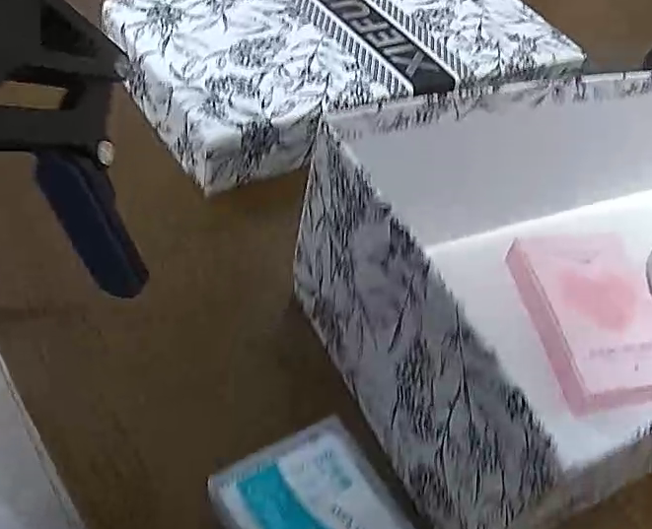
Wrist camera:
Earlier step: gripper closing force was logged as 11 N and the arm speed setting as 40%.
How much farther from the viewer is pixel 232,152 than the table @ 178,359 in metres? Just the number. 0.053
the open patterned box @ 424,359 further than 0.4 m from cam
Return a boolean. False
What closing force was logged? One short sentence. The logged closing force was 11 N.
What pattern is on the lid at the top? Dark leafy branches on white
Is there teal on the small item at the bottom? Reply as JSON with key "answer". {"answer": "yes"}
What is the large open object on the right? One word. Box
